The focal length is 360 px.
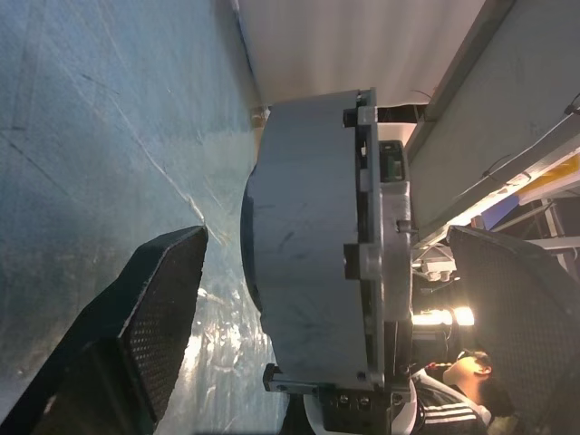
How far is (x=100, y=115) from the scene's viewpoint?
15.3 cm

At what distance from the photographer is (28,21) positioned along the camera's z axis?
11.6 centimetres

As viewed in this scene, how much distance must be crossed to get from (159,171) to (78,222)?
3.41 inches

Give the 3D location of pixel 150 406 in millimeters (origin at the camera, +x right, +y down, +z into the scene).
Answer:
(-27, 36, 68)

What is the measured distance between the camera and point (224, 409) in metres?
0.297

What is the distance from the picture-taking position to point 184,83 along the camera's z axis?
281 mm

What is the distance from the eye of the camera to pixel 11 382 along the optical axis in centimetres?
9.3

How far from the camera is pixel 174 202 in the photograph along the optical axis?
0.231 metres

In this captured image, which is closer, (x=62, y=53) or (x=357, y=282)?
(x=357, y=282)

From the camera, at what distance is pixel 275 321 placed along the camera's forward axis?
0.092 m

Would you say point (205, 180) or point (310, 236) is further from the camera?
point (205, 180)

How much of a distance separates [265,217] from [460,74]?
84.8 centimetres

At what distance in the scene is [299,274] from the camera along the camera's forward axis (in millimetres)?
85

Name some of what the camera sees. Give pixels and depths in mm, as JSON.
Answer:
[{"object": "housing", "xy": [309, 254], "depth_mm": 84}]

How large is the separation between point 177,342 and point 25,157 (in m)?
0.076

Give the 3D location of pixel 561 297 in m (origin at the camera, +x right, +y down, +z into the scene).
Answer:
(0.049, 0.014, 0.063)

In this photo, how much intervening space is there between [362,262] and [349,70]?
2.727 ft

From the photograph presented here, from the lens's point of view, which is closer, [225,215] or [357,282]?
[357,282]
